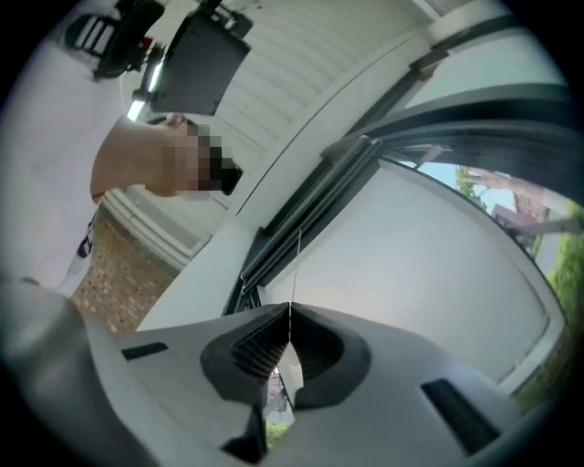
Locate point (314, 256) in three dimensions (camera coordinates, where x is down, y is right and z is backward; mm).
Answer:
(93, 93, -560)

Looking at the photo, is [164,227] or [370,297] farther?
[164,227]

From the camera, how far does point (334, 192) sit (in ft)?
1.62

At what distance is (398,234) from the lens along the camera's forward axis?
35.7 cm

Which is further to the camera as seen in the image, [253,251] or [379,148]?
[253,251]

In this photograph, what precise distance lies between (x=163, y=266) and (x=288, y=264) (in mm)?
1778

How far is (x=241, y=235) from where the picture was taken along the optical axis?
108.7cm

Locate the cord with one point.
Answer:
(297, 269)

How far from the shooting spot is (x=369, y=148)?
16.81 inches

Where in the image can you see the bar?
(319, 187)

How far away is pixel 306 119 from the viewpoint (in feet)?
3.41

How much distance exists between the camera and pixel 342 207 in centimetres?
53.6

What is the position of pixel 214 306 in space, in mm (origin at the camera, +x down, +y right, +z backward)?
(311, -328, -508)

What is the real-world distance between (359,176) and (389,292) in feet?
1.36

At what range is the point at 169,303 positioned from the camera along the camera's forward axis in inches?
14.81

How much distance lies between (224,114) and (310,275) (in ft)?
5.43

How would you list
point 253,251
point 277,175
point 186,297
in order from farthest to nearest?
point 277,175, point 253,251, point 186,297

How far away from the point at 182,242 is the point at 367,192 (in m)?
2.26

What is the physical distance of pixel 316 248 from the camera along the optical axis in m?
0.57
